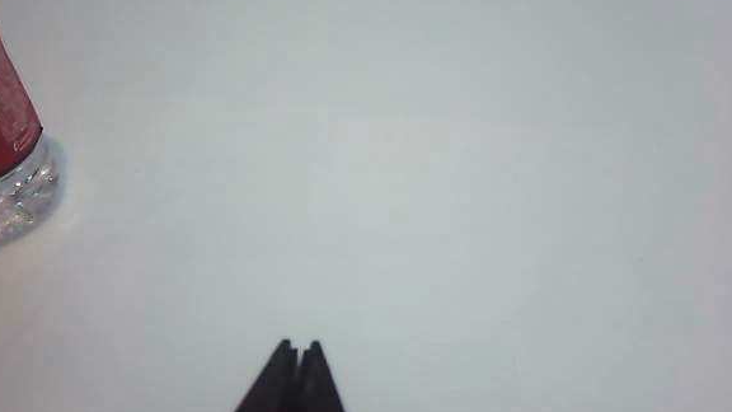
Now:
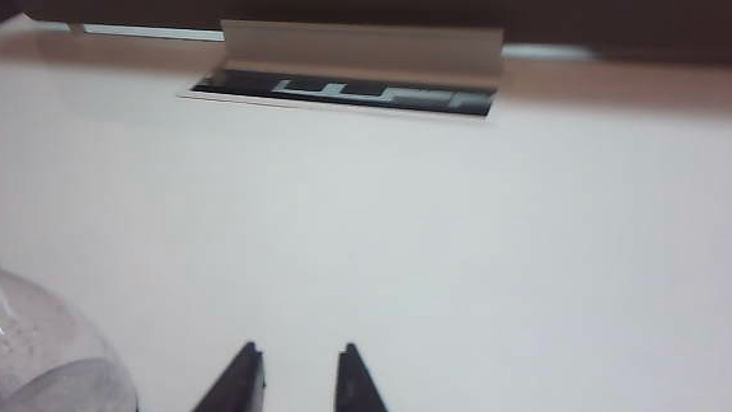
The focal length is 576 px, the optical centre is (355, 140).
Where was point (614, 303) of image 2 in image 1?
[435, 11]
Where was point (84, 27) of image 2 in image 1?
out of view
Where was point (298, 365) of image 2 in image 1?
[141, 67]
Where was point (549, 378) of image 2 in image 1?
[378, 54]
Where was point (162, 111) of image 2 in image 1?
out of view
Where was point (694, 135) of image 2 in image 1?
out of view
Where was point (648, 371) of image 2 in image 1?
[460, 43]
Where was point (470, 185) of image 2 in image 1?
out of view
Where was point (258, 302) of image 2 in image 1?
[98, 34]
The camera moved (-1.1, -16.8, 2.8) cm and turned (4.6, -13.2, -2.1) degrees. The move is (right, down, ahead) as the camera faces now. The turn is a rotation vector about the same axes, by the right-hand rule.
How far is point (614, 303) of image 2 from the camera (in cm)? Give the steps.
Match in image 1: (435, 11)
Lens distortion: small
With the camera's turn undone = (435, 11) rotated by (-4.6, 13.2, 2.1) degrees = (579, 58)
Disparity in y = 58 - 303 = -245 px
Pixels from centre = 58 - 140 = -82 px
Depth = (focal length · move down - pixels from centre · move ahead) / disparity = (576 · (-16.8) - (-82) · 2.8) / (-245) = (-9676.8 - (-229.6)) / (-245) = -9447.2 / (-245) = 38.6 cm
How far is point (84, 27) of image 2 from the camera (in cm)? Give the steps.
Match in image 1: out of view, so can't triangulate
Depth by eye ≈ 97.8 cm
